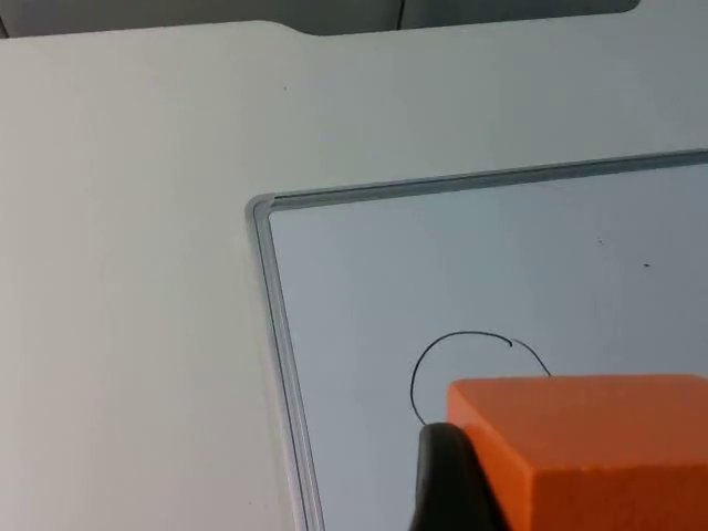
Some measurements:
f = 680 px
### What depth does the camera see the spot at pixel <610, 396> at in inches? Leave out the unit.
4.9

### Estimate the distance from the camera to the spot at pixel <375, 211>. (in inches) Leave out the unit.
21.3

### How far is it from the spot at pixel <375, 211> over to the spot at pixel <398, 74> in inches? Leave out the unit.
6.7

